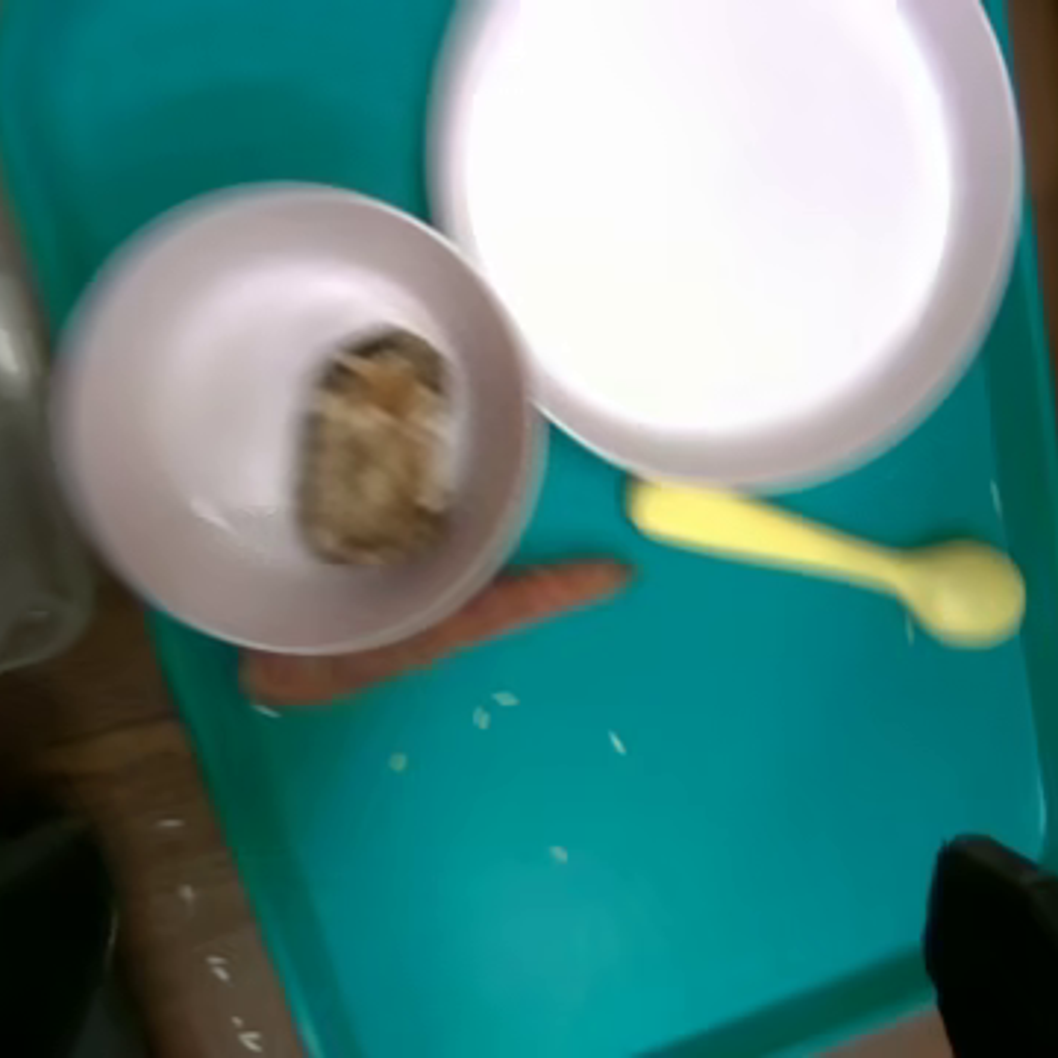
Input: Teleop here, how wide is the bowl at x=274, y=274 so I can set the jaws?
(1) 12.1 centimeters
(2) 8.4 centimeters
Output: (1)
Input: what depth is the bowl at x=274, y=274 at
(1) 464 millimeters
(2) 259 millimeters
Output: (2)
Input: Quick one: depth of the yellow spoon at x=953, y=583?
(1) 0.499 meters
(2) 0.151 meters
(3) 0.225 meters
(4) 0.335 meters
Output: (4)
